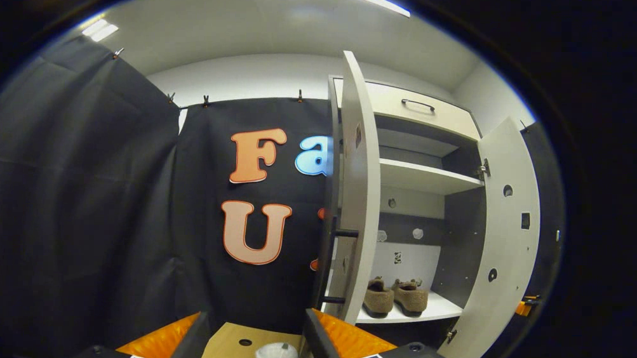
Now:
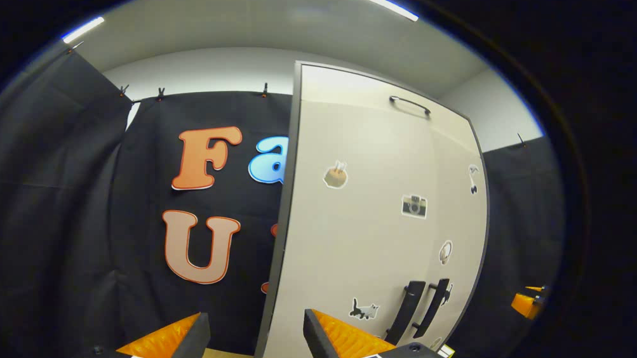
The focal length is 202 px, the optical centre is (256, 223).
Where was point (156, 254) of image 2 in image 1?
[214, 241]
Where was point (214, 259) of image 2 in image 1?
[269, 241]
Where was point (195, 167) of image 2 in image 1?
[249, 164]
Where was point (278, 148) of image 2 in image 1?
[318, 146]
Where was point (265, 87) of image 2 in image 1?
[300, 93]
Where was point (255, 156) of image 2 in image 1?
[300, 153]
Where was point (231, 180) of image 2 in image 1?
[281, 173]
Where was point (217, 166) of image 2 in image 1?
[268, 162]
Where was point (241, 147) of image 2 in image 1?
[287, 146]
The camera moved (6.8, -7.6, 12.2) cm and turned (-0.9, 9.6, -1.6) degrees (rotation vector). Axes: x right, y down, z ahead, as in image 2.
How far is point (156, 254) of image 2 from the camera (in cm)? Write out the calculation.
Same point in image 1: (214, 241)
Lens distortion: too large to triangulate
Estimated depth ~ 78.5 cm
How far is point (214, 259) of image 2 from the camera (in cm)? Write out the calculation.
Same point in image 1: (269, 241)
Lens distortion: too large to triangulate
Estimated depth ~ 74.4 cm
